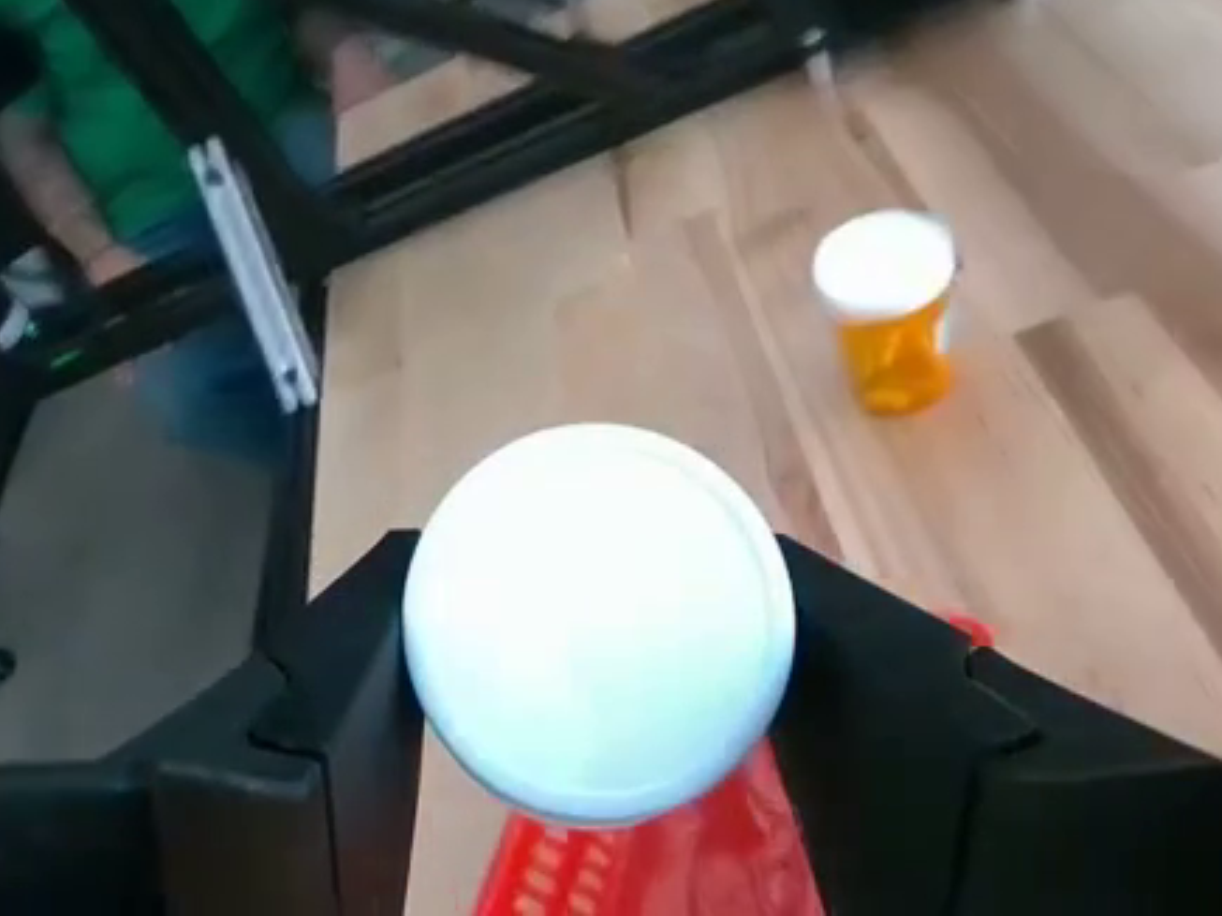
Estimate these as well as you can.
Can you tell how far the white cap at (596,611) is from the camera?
3.2 in.
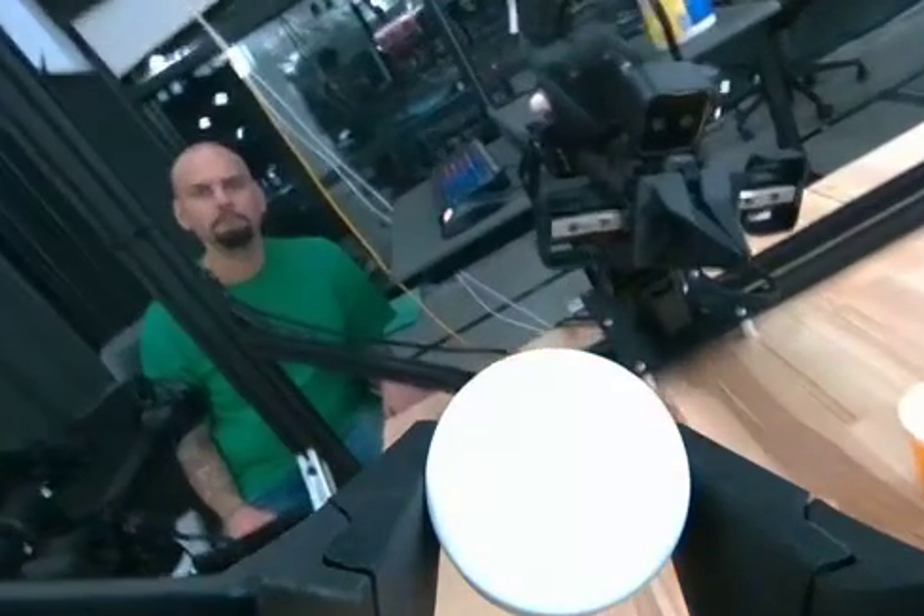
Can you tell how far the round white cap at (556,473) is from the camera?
3.2 in.
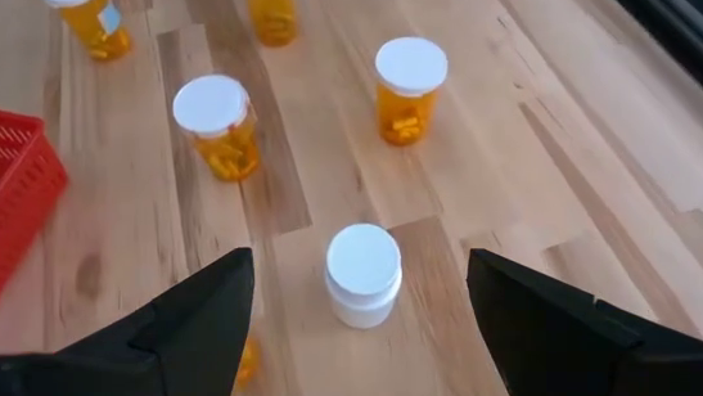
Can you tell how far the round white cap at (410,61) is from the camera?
10.3 in.
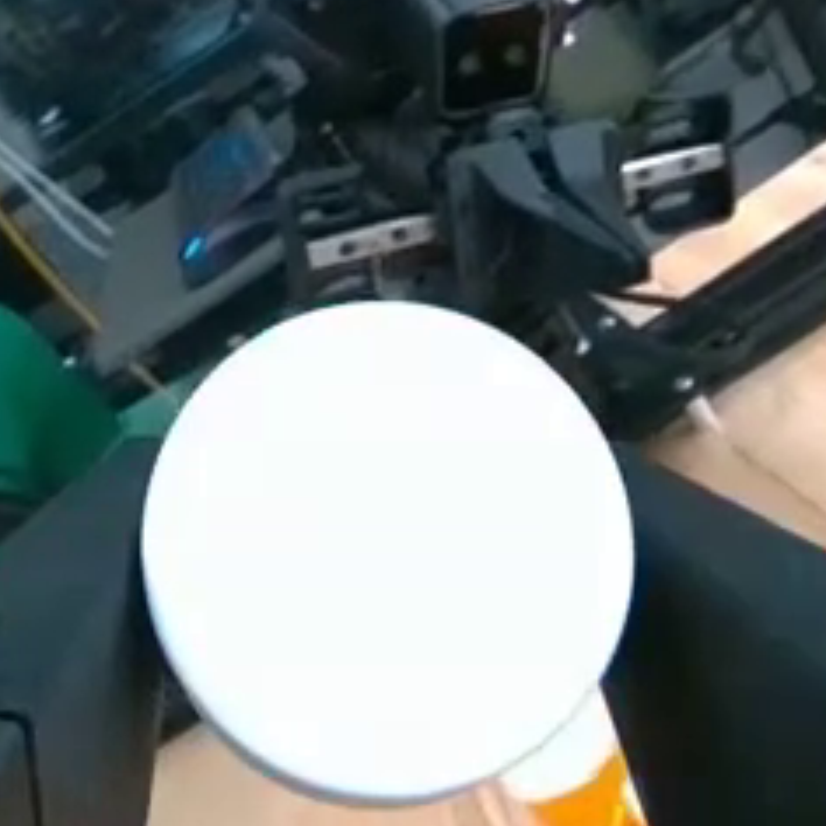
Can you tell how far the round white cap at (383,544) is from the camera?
3.2 in.
